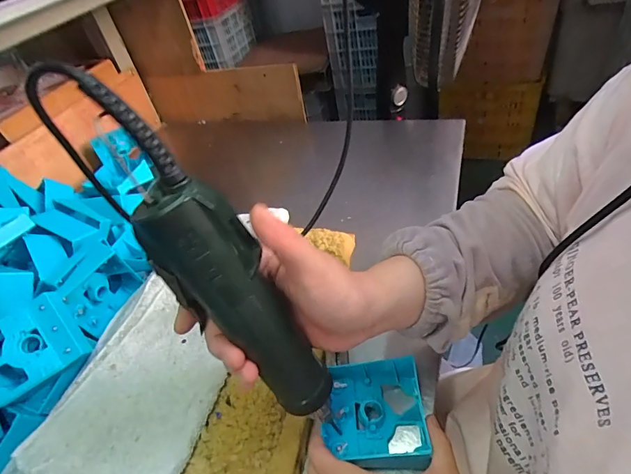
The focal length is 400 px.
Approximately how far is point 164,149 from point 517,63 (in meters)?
1.749

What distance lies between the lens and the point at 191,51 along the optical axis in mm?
791

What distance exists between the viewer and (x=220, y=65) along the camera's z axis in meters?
1.968

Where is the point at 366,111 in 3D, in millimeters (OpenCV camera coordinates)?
(241, -590, 1869)

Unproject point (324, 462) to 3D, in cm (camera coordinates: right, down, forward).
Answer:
(0.7, 17.1, 30.1)

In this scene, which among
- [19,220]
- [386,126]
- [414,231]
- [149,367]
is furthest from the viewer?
[386,126]

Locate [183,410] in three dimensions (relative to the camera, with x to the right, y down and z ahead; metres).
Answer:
(-0.122, 0.161, 0.367)

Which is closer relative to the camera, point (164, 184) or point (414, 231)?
point (164, 184)

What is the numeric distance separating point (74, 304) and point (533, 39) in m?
1.730

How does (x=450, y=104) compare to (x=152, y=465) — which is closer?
(x=152, y=465)

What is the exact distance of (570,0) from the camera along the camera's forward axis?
141.7 cm

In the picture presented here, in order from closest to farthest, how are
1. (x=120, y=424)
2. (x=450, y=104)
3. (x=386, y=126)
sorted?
(x=120, y=424)
(x=386, y=126)
(x=450, y=104)

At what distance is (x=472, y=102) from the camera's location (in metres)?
1.623

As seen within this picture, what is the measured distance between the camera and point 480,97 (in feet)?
5.350

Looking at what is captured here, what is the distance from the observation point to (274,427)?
35.7 cm

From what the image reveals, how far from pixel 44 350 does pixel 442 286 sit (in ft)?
1.315

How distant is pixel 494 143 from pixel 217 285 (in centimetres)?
180.5

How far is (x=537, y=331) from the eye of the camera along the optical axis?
0.262 metres

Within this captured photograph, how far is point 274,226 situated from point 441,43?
1.735 ft

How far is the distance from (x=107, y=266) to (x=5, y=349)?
13.7 centimetres

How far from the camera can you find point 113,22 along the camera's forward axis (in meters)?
0.738

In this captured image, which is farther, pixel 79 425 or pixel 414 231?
pixel 79 425

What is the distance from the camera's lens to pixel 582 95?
1.681 metres
